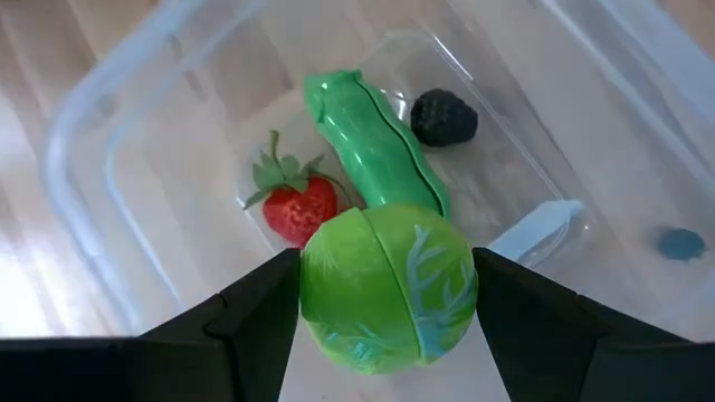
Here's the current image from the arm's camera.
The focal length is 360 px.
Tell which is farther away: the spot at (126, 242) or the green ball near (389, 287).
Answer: the spot at (126, 242)
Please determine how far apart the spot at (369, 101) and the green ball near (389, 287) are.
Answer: 7.9 centimetres
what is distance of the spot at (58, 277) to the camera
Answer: 19.5 centimetres
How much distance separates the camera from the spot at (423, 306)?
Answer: 9.1 centimetres
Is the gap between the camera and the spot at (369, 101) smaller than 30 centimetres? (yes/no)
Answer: yes
